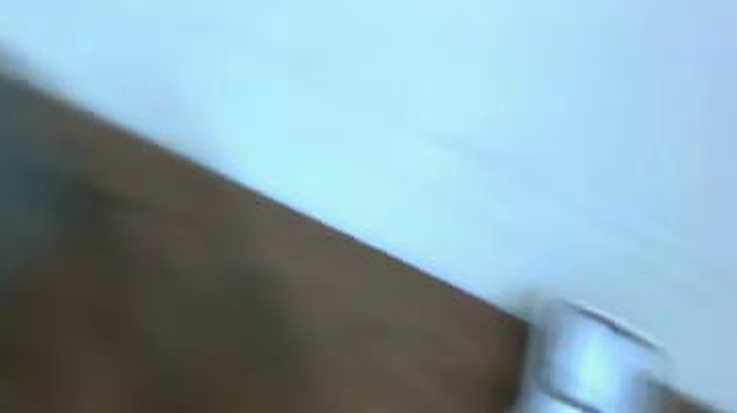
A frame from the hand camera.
Input: Please compare point 422,293 and point 247,316 and say which is nearer to the camera.
Output: point 247,316
Input: From this vantage point, how far off is point 385,188?
Output: approximately 59.9 centimetres
Input: What's the as-the-crow-flies distance from point 247,316 to point 422,293?
Output: approximately 17.9 centimetres
Input: Distance to point 430,300 exceeds distance to point 650,121 by how much?
Output: approximately 12.1 centimetres
Input: How far away from the viewer does point 275,375 sit?
Output: approximately 50.8 centimetres
Input: How far is point 41,296 located from point 275,375?
Output: approximately 18.8 centimetres
Input: Give the depth of point 41,296 relative to the camera.
Output: approximately 46.8 centimetres
